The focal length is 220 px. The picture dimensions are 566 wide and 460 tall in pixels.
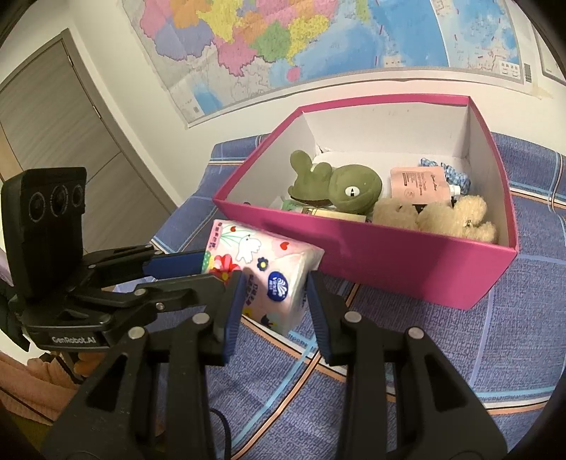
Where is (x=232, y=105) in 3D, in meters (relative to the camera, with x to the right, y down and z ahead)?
(-0.107, -0.295, 0.492)

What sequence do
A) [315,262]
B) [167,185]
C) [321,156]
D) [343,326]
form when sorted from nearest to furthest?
[343,326] < [315,262] < [321,156] < [167,185]

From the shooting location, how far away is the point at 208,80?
461mm

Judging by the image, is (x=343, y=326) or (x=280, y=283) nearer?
(x=343, y=326)

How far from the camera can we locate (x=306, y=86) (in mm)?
342

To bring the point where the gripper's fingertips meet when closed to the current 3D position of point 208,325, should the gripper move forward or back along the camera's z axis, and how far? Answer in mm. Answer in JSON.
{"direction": "back", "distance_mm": 57}

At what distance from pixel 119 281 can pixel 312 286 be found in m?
0.147

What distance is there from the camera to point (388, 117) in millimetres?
269

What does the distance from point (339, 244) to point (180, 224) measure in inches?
15.88

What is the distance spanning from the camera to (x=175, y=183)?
1268 millimetres

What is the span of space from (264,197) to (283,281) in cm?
21.2

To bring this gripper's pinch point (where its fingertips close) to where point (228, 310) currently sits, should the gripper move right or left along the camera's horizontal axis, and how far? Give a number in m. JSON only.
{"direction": "left", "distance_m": 0.020}

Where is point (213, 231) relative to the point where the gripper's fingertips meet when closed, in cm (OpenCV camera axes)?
(-4.3, -3.0, 1.6)

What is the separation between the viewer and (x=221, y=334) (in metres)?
0.070

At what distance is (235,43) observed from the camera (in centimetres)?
33.4

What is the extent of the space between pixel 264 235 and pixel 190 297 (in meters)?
0.056

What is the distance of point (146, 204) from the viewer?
1.287m

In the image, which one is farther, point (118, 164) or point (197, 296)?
point (118, 164)

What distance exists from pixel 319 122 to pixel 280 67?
136 mm

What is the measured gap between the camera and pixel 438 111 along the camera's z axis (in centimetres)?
20.8

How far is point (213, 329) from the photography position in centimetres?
7.2

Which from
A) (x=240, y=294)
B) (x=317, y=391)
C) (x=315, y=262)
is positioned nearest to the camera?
(x=240, y=294)

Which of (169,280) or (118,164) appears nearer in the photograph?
(169,280)

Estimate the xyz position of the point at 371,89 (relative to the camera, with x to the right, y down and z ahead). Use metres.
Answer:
(0.156, -0.213, 0.279)

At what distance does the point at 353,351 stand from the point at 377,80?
35.5 centimetres

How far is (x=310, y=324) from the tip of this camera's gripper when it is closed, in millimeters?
106

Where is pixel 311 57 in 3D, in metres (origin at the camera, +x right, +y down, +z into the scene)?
(0.061, -0.279, 0.289)
